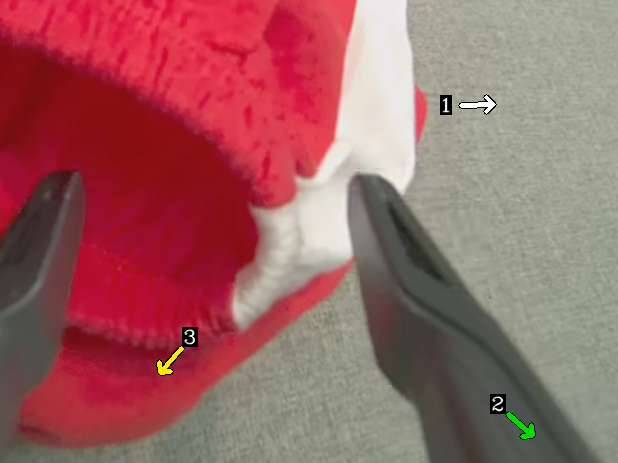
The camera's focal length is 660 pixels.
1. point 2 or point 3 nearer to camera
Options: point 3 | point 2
point 2
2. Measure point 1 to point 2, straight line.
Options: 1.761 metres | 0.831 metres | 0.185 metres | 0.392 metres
0.185 metres
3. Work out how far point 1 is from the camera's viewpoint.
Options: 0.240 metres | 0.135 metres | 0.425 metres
0.240 metres
